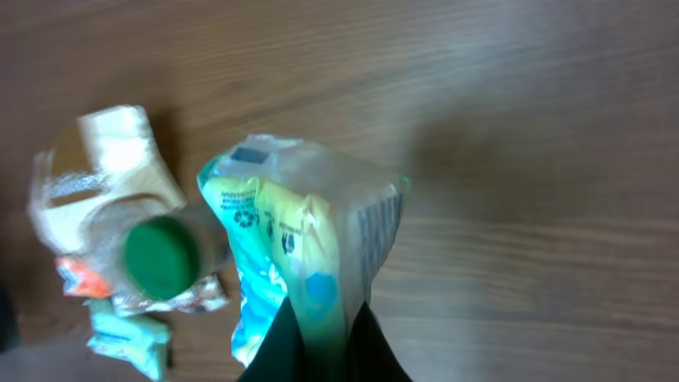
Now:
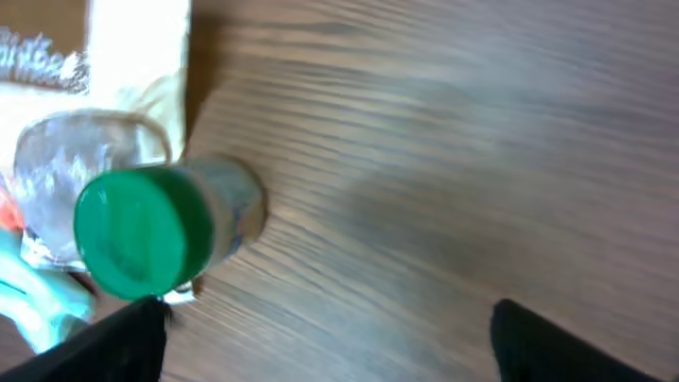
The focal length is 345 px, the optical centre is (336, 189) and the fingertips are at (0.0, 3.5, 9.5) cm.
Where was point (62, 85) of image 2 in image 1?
[96, 192]
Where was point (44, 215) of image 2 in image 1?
[115, 275]
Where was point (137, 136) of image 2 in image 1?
[145, 205]
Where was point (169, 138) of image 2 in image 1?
[167, 199]
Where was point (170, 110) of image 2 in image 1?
[158, 182]
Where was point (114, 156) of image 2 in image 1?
[137, 222]
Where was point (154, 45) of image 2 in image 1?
[128, 148]
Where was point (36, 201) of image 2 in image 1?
[108, 269]
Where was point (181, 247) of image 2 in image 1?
[177, 257]
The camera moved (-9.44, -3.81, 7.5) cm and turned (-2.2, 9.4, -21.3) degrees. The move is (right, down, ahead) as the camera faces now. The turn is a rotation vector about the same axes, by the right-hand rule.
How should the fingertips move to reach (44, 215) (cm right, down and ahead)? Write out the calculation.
Match in image 1: (115, 275)
Lens distortion: small
Without the rotation = (115, 275) rotated by (2.2, -9.4, 21.3) degrees = (10, 164)
Parallax in y = 164 - 215 = -51 px
Pixels from centre = 164 - 189 = -25 px
Depth = (focal length * move down - pixels from centre * move ahead) / parallax = (345 * (-3.81) - (-25) * 7.5) / (-51) = (-1314.45 - (-187.5)) / (-51) = -1126.95 / (-51) = 22.1 cm
Right of the camera ≈ -19.0 cm
Down from the camera ≈ 1.7 cm
From the fingertips = (right, down, depth) - fingertips = (-19.0, 1.7, 22.1) - (0.0, 3.5, 9.5) = (-19.0, -1.8, 12.6) cm
Between the fingers? no
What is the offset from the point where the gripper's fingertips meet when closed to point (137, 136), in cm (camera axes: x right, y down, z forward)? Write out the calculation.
Match in image 1: (145, 205)
Lens distortion: small
Without the rotation = (145, 205) rotated by (2.2, -9.4, 21.3) degrees = (74, 103)
Parallax in x = 74 - 137 = -63 px
Pixels from centre = 74 - 336 = -262 px
Depth = (focal length * move right - pixels from centre * move ahead) / parallax = (345 * (-9.44) - (-262) * 7.5) / (-63) = (-3256.8 - (-1965)) / (-63) = -1291.8 / (-63) = 20.5 cm
Right of the camera = (x - centre x) * depth / focal length = (137 - 336) * 20.5 / 345 = -11.8 cm
Down from the camera = (y - centre y) * depth / focal length = (136 - 189) * 20.5 / 345 = -3.1 cm
From the fingertips = (right, down, depth) - fingertips = (-11.8, -3.1, 20.5) - (0.0, 3.5, 9.5) = (-11.8, -6.6, 11.0) cm
Between the fingers? no
